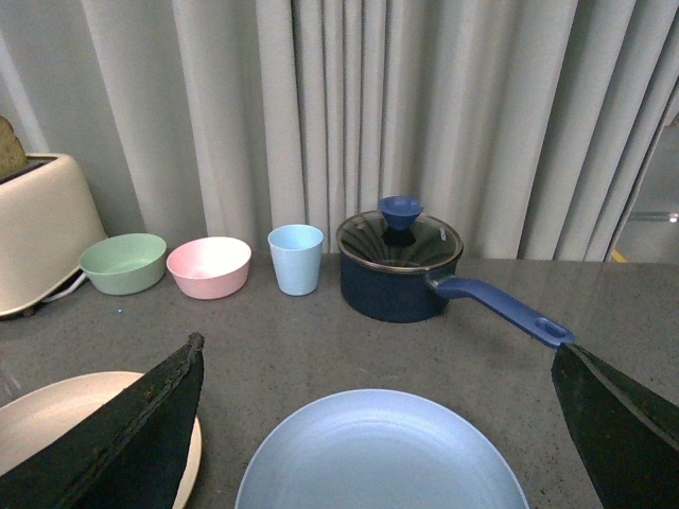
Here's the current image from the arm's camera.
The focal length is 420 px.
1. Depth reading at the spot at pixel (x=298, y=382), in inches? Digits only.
18.3
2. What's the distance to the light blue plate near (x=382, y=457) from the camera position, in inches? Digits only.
14.8
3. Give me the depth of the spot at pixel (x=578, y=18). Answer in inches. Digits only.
20.8
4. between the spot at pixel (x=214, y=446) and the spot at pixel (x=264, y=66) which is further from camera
spot at pixel (x=264, y=66)
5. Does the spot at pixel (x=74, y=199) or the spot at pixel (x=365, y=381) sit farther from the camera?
spot at pixel (x=74, y=199)
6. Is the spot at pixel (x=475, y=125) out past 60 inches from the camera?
No
